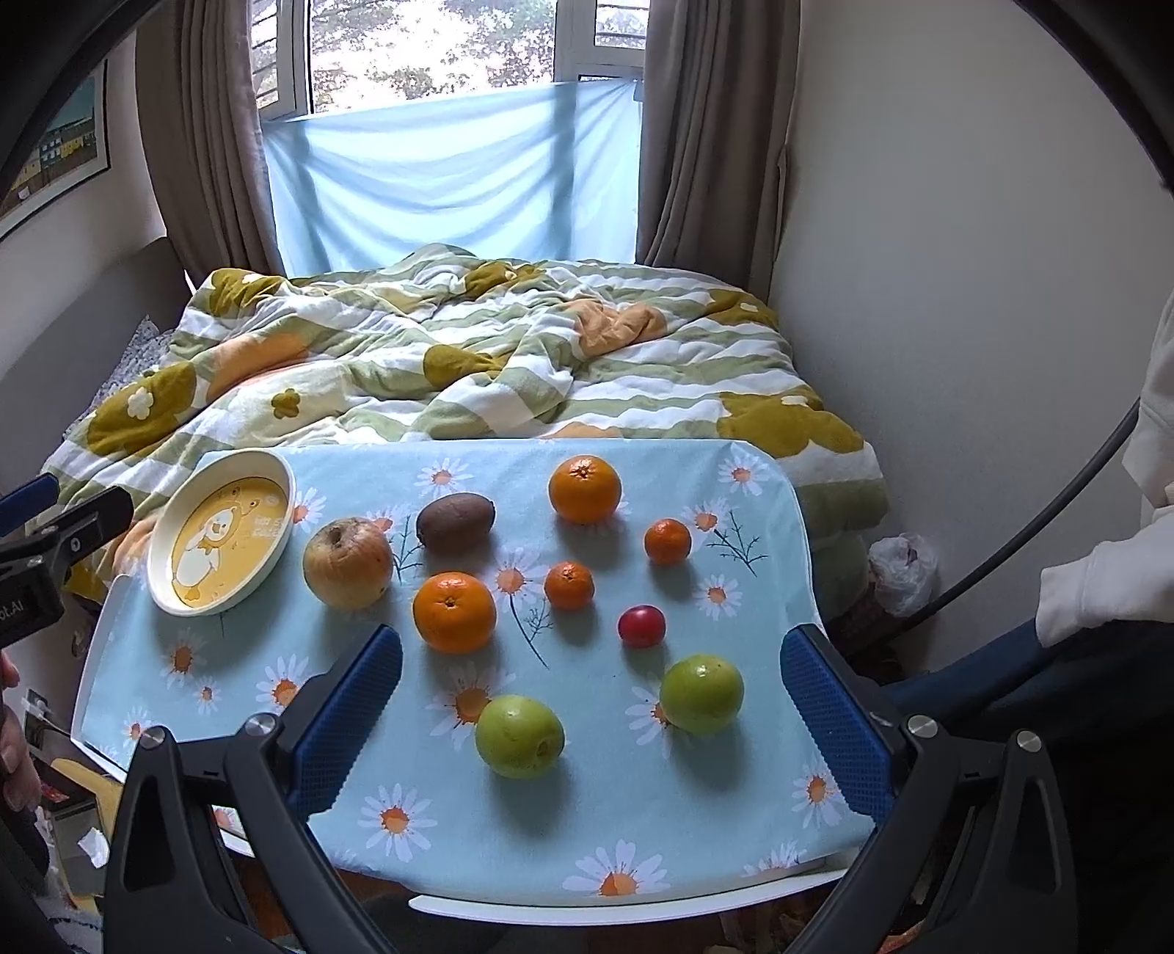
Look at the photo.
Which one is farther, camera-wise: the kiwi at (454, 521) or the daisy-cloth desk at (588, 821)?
the kiwi
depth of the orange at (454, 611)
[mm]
281mm
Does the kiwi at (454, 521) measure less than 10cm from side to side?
yes
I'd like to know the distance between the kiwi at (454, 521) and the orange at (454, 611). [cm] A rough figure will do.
8cm
